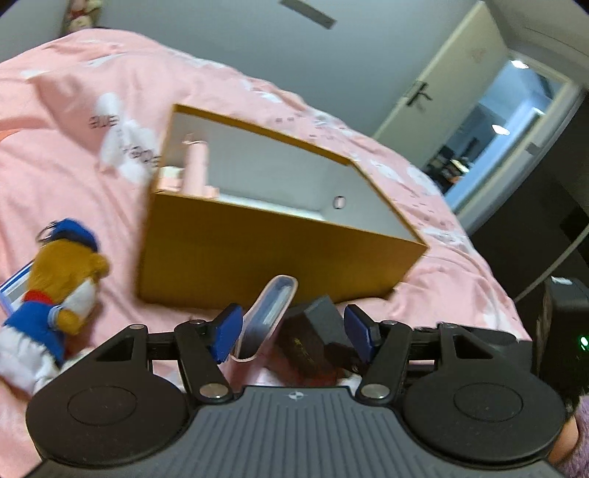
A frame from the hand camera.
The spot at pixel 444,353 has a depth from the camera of 0.071 metres.
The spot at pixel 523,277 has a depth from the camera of 1.442 metres.
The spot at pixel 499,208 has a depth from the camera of 1.684 metres.
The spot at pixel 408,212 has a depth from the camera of 0.776 metres.
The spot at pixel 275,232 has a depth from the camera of 0.205 metres.
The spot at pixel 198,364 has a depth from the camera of 0.071 metres.
